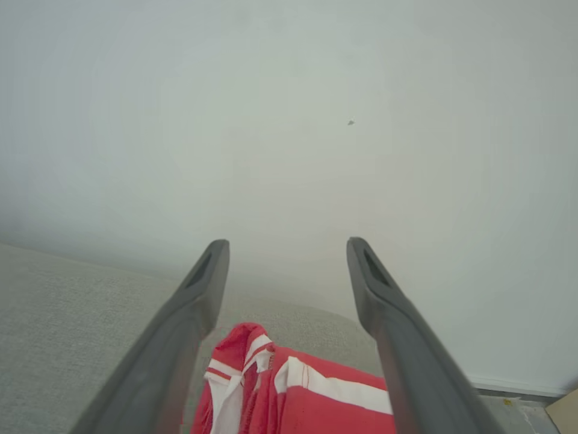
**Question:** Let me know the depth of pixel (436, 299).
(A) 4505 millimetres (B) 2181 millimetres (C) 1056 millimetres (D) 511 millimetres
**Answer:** (D)

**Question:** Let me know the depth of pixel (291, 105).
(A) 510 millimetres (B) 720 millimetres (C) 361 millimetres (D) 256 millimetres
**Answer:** (C)

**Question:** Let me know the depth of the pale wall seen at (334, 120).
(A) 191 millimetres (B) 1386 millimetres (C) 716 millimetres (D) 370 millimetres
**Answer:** (D)

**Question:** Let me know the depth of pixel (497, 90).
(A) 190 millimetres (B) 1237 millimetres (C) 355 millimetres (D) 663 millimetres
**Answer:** (C)

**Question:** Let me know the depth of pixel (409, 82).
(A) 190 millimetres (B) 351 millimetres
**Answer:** (B)

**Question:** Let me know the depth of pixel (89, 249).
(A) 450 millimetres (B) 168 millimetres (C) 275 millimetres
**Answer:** (A)

